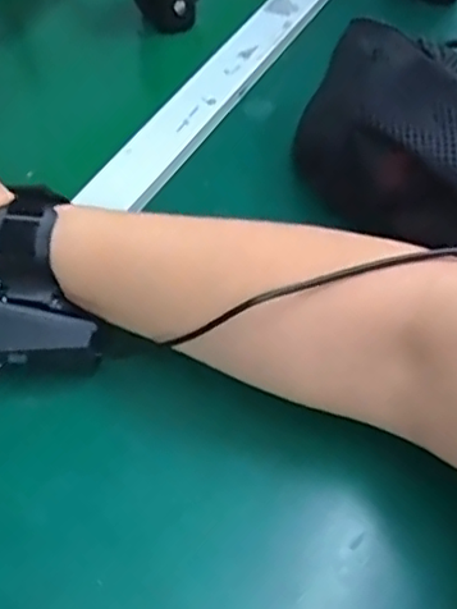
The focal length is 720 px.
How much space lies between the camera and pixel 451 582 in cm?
32.3

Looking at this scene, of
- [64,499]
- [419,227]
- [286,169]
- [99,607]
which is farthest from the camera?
[286,169]

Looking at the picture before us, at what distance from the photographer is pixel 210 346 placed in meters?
0.383

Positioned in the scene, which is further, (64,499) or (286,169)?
(286,169)

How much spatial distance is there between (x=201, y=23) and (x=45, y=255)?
0.433 meters

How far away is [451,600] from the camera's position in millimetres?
319

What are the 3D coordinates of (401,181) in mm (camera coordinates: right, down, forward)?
(106, -73, 461)

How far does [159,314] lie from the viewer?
1.226 ft

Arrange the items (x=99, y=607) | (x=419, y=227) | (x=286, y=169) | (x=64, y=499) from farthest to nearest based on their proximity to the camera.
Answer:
(x=286, y=169) > (x=419, y=227) > (x=64, y=499) > (x=99, y=607)

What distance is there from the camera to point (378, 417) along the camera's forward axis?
1.150 feet

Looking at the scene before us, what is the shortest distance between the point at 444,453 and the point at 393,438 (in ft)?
0.093

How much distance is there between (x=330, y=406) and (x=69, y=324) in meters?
0.144

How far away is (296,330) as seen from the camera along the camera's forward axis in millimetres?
352

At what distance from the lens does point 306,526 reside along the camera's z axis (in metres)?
0.345

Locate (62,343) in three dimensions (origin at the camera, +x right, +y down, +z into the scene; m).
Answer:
(-0.088, 0.022, 0.381)

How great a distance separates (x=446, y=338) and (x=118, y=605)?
191 mm

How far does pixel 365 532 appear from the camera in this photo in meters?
0.340

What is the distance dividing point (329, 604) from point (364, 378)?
108 millimetres

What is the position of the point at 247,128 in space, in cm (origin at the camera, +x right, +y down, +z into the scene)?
(1.4, -13.2, 57.6)

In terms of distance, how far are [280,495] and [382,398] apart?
69 millimetres

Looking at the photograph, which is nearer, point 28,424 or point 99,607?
point 99,607

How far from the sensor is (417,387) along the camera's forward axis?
1.089 ft
